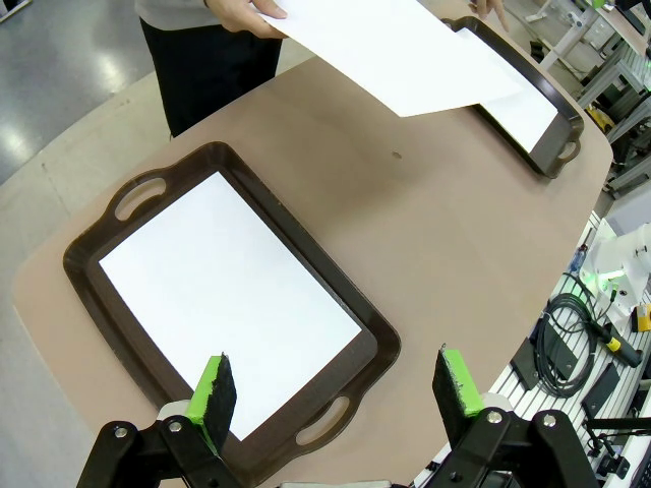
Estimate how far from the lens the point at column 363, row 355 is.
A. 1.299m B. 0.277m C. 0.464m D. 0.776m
C
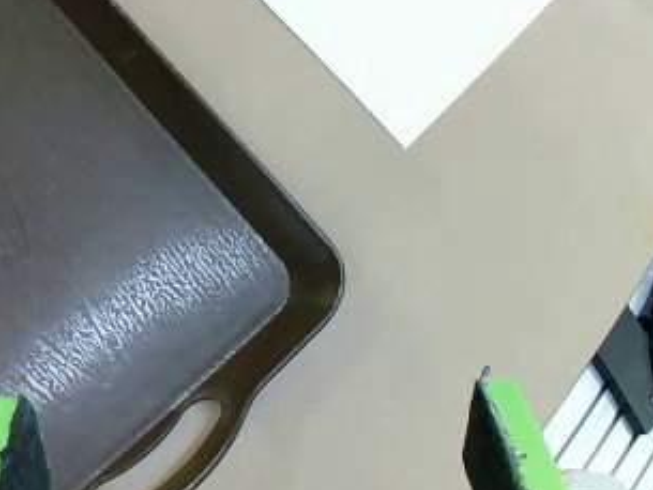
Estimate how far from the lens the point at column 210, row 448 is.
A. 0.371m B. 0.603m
A
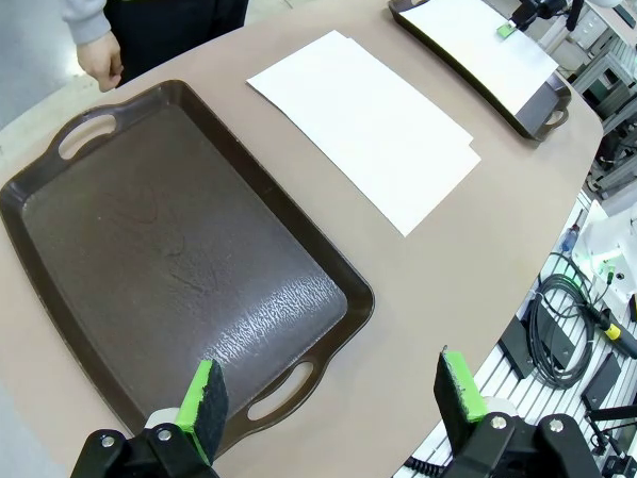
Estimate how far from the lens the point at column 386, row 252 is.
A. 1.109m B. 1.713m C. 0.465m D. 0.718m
C
